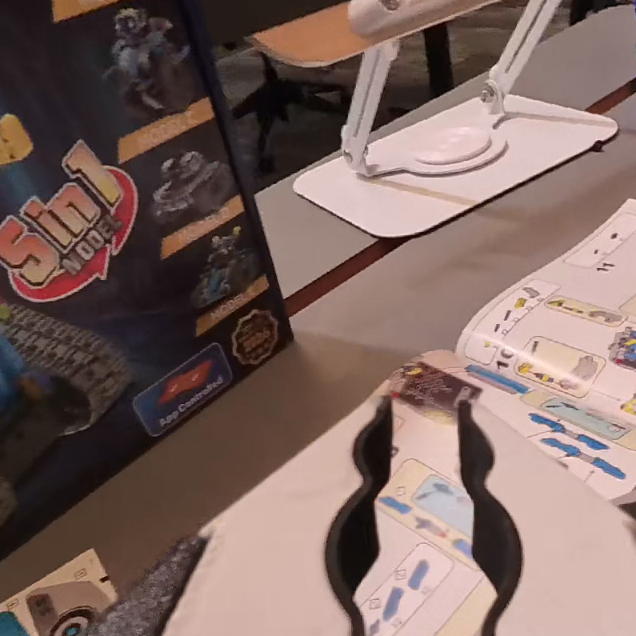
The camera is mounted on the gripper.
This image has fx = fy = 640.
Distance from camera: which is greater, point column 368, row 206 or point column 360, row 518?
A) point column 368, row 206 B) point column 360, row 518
A

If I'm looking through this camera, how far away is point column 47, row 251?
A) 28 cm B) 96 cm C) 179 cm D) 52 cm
A

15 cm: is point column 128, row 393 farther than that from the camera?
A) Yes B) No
A

